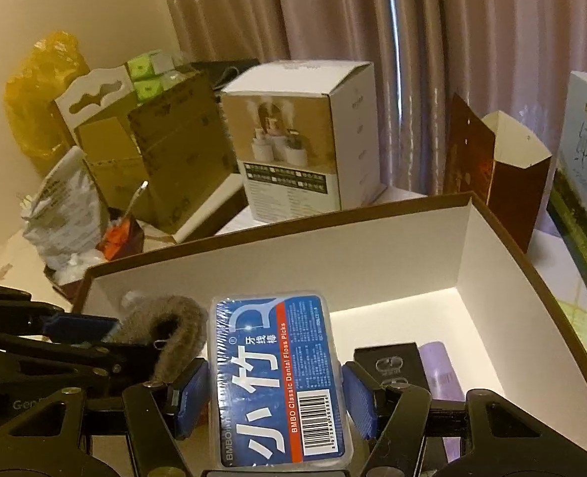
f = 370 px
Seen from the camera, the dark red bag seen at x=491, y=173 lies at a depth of 27.4 cm.
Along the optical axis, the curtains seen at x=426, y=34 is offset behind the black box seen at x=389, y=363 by 76.4 cm.
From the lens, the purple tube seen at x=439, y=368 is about 26.2 cm away.
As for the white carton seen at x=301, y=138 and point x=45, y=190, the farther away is point x=45, y=190.
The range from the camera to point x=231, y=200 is 124.3 cm.
